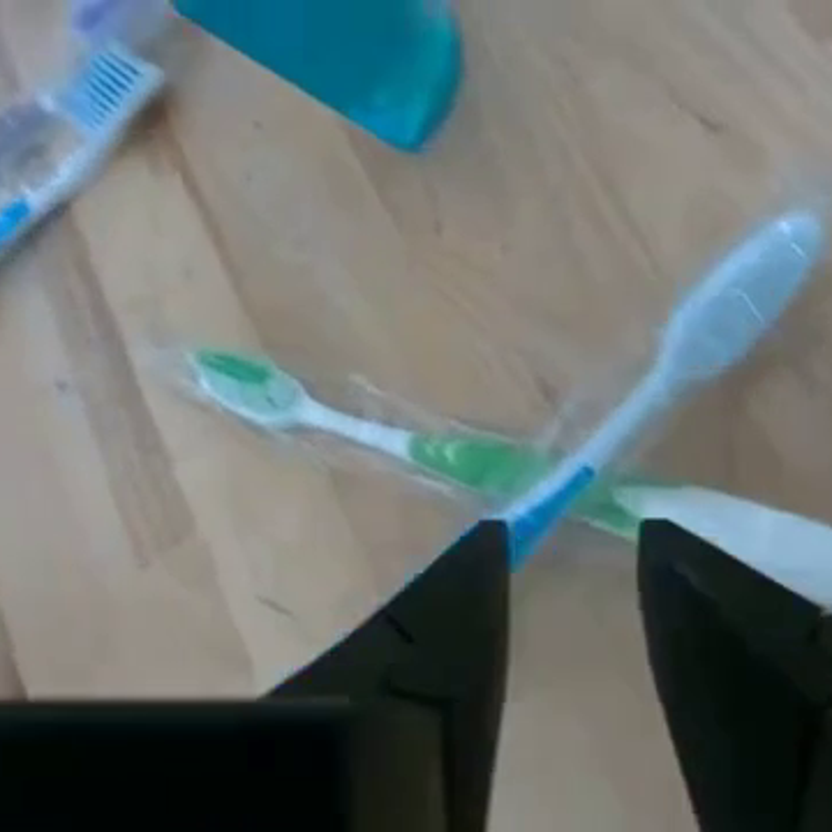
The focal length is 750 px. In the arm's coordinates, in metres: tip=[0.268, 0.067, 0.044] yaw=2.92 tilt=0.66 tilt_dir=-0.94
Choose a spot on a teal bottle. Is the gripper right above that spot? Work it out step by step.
Teal bottle: pixel (324, 56)
Spot straight below the gripper: (663, 524)
Offset right in the picture ≈ -0.052 m
Offset up in the picture ≈ 0.088 m
Picture right, in the arm's axes = (cos(yaw), sin(yaw)) = (cos(2.92), sin(2.92)) = (-0.976, 0.220)
Picture up, in the arm's axes = (-sin(yaw), cos(yaw)) = (-0.220, -0.976)
Move = offset right × picture right + offset up × picture up = -0.052 × (-0.976, 0.220) + 0.088 × (-0.220, -0.976) = (0.031, -0.097) m
Goal = tip + move = (0.268, 0.067) + (0.031, -0.097) = (0.299, -0.030) m
Distance to move = √(0.031² + (-0.097)²) = 0.102 m
Lined up (within 0.02 m)? 0.102 ≥ 0.02, so no
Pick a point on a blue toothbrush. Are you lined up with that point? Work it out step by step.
Blue toothbrush: pixel (648, 414)
Spot straight below the gripper: (663, 524)
Offset right in the picture ≈ -0.002 m
Offset up in the picture ≈ 0.021 m
Picture right, in the arm's axes = (cos(yaw), sin(yaw)) = (cos(2.92), sin(2.92)) = (-0.976, 0.220)
Picture up, in the arm's axes = (-sin(yaw), cos(yaw)) = (-0.220, -0.976)
Move = offset right × picture right + offset up × picture up = -0.002 × (-0.976, 0.220) + 0.021 × (-0.220, -0.976) = (-0.003, -0.021) m
Goal = tip + move = (0.268, 0.067) + (-0.003, -0.021) = (0.265, 0.046) m
Distance to move = √((-0.003)² + (-0.021)²) = 0.021 m
Lined up (within 0.02 m)? 0.021 ≥ 0.02, so no
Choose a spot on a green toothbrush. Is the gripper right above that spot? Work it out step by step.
Green toothbrush: pixel (449, 454)
Spot straight below the gripper: (663, 524)
Offset right in the picture ≈ -0.047 m
Offset up in the picture ≈ 0.013 m
Picture right, in the arm's axes = (cos(yaw), sin(yaw)) = (cos(2.92), sin(2.92)) = (-0.976, 0.220)
Picture up, in the arm's axes = (-sin(yaw), cos(yaw)) = (-0.220, -0.976)
Move = offset right × picture right + offset up × picture up = -0.047 × (-0.976, 0.220) + 0.013 × (-0.220, -0.976) = (0.043, -0.023) m
Goal = tip + move = (0.268, 0.067) + (0.043, -0.023) = (0.311, 0.044) m
Distance to move = √(0.043² + (-0.023)²) = 0.049 m
Lined up (within 0.02 m)? 0.049 ≥ 0.02, so no
